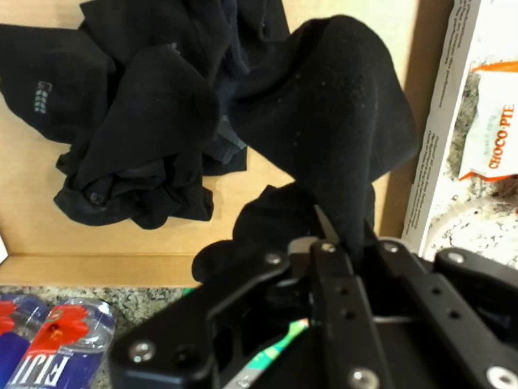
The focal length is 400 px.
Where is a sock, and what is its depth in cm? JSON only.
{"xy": [55, 69], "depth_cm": 26.8}
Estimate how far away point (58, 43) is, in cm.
26.2
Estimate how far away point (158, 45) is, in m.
0.260
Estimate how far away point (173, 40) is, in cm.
25.8
